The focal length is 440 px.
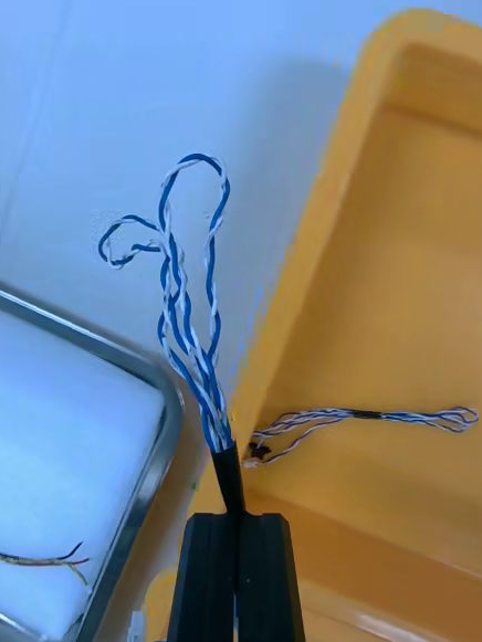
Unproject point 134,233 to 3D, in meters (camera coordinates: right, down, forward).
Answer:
(-0.072, -0.059, 0.293)

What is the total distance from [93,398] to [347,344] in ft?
0.585

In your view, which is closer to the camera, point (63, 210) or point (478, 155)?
point (478, 155)

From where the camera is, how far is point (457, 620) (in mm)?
252

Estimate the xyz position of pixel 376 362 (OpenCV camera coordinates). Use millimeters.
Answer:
(88, 27, 284)

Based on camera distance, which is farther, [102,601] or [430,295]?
[102,601]

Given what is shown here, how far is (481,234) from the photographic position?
27.0 centimetres

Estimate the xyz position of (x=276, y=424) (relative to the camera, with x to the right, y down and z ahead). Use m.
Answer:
(0.023, 0.067, 0.284)

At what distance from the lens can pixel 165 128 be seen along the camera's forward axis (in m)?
0.283

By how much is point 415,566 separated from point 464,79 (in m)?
0.293

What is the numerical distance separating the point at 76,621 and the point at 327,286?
1.010 ft

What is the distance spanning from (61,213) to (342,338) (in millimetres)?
207

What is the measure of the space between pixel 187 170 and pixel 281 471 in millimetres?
211

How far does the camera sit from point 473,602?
273 mm

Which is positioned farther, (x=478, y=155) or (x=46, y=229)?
(x=46, y=229)

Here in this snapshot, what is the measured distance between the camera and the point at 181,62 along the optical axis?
10.92 inches

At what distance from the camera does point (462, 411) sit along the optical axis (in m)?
0.280

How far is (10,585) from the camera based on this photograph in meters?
0.329

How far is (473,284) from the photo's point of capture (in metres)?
0.273

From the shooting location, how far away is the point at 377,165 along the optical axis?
0.272 meters

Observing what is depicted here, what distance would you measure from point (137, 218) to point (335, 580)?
0.251 meters
